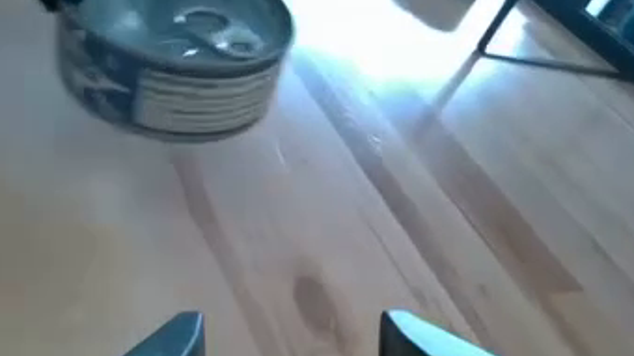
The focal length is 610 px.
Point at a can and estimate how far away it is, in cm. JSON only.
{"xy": [178, 32], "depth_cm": 20.2}
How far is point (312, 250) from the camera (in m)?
0.236
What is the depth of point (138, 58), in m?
0.185
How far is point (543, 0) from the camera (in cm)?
64.4
